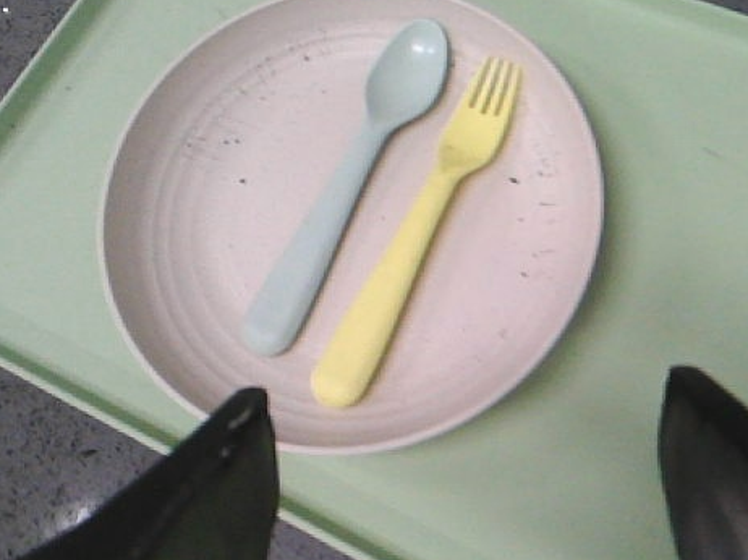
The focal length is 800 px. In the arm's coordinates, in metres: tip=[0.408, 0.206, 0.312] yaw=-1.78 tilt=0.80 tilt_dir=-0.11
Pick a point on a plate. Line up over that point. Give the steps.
Plate: pixel (232, 144)
Where the gripper would land: (532, 527)
Offset right in the image ≈ -0.125 m
Offset up in the image ≈ 0.160 m
Image right, in the arm's axes = (cos(yaw), sin(yaw)) = (cos(-1.78), sin(-1.78)) = (-0.208, -0.978)
Image up, in the arm's axes = (-sin(yaw), cos(yaw)) = (0.978, -0.208)
Move = offset right × image right + offset up × image up = -0.125 × (-0.208, -0.978) + 0.160 × (0.978, -0.208) = (0.182, 0.089) m
Goal = tip + move = (0.408, 0.206) + (0.182, 0.089) = (0.590, 0.295) m
Length of the move = √(0.182² + 0.089²) = 0.203 m
Lined up before the move (within 0.02 m)? 0.203 ≥ 0.02, so no
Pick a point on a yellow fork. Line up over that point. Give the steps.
Yellow fork: pixel (470, 141)
Where the gripper would land: (532, 527)
Offset right in the image ≈ -0.018 m
Offset up in the image ≈ 0.153 m
Image right, in the arm's axes = (cos(yaw), sin(yaw)) = (cos(-1.78), sin(-1.78)) = (-0.208, -0.978)
Image up, in the arm's axes = (-sin(yaw), cos(yaw)) = (0.978, -0.208)
Move = offset right × image right + offset up × image up = -0.018 × (-0.208, -0.978) + 0.153 × (0.978, -0.208) = (0.153, -0.014) m
Goal = tip + move = (0.408, 0.206) + (0.153, -0.014) = (0.561, 0.192) m
Length of the move = √(0.153² + (-0.014)²) = 0.154 m
Lined up before the move (within 0.02 m)? 0.154 ≥ 0.02, so no
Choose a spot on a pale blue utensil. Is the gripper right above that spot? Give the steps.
Pale blue utensil: pixel (408, 75)
Where the gripper would land: (532, 527)
Offset right in the image ≈ -0.045 m
Offset up in the image ≈ 0.187 m
Image right, in the arm's axes = (cos(yaw), sin(yaw)) = (cos(-1.78), sin(-1.78)) = (-0.208, -0.978)
Image up, in the arm's axes = (-sin(yaw), cos(yaw)) = (0.978, -0.208)
Move = offset right × image right + offset up × image up = -0.045 × (-0.208, -0.978) + 0.187 × (0.978, -0.208) = (0.192, 0.005) m
Goal = tip + move = (0.408, 0.206) + (0.192, 0.005) = (0.600, 0.211) m
Length of the move = √(0.192² + 0.005²) = 0.192 m
Lined up (within 0.02 m)? 0.192 ≥ 0.02, so no
